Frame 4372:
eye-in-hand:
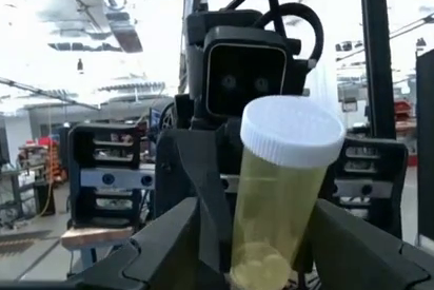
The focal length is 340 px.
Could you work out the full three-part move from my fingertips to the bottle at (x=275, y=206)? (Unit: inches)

Right 0.1in; up 0.4in; back 0.6in

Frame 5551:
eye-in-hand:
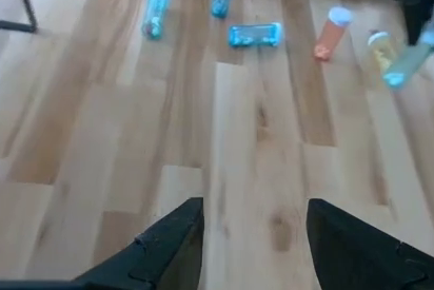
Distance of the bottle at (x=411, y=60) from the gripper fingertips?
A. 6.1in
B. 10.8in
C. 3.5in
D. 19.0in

B.

